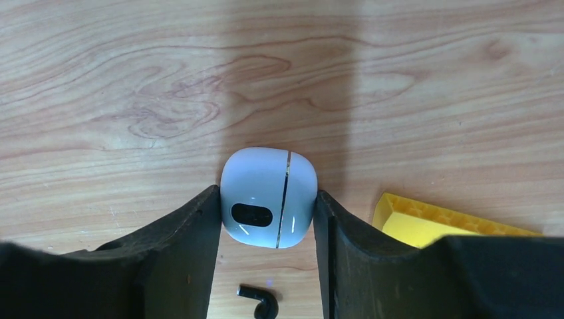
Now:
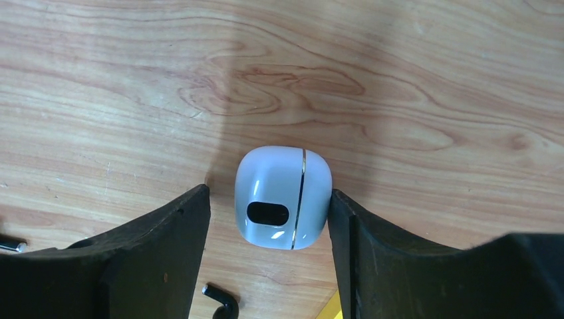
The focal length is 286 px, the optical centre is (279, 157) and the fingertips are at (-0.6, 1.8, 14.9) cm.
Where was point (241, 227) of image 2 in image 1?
[229, 230]
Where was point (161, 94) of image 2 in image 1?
[117, 136]
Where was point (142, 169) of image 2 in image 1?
[137, 204]
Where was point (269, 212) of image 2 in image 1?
[252, 214]
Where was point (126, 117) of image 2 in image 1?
[102, 166]
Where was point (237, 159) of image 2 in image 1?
[211, 170]
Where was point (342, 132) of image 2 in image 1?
[290, 112]
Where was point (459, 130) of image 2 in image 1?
[415, 64]
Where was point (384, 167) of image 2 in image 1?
[352, 131]
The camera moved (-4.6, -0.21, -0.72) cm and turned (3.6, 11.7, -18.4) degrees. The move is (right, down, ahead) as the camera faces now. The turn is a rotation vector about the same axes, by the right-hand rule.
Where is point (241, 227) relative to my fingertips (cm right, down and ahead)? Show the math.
In image 1: (229, 230)
Lens distortion: small
Corrected for the turn = (229, 230) rotated by (-3.6, -11.7, 18.4) degrees = (139, 224)
Shift in x = 139 - 241 = -102 px
Pixels from centre = 139 - 279 = -140 px
Depth = (focal length · move right - pixels from centre · move ahead) / shift = (286 · (-4.6) - (-140) · (-0.72)) / (-102) = (-1315.6 - 100.8) / (-102) = -1416.4 / (-102) = 13.9 cm
Right of the camera = (x - centre x) · depth / focal length = (241 - 279) · 13.9 / 286 = -1.8 cm
Down from the camera = (y - centre y) · depth / focal length = (227 - 157) · 13.9 / 286 = 3.4 cm
Offset = (right, down, depth) - fingertips = (-1.8, 3.4, 13.9) - (-0.6, 1.8, 14.9) = (-1.2, 1.6, -1.0) cm
If I closed now, would that point be between the fingertips? yes
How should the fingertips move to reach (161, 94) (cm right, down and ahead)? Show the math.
In image 1: (117, 136)
Lens distortion: small
Corrected for the turn = (117, 136) rotated by (-3.6, -11.7, 18.4) degrees = (47, 85)
Shift in x = 47 - 161 = -114 px
Pixels from centre = 47 - 279 = -232 px
Depth = (focal length · move right - pixels from centre · move ahead) / shift = (286 · (-4.6) - (-232) · (-0.72)) / (-114) = (-1315.6 - 167.04) / (-114) = -1482.64 / (-114) = 13.0 cm
Right of the camera = (x - centre x) · depth / focal length = (161 - 279) · 13.0 / 286 = -5.4 cm
Down from the camera = (y - centre y) · depth / focal length = (94 - 157) · 13.0 / 286 = -2.9 cm
Offset = (right, down, depth) - fingertips = (-5.4, -2.9, 13.0) - (-0.6, 1.8, 14.9) = (-4.8, -4.7, -1.9) cm
If I closed now, would that point be between the fingertips? no
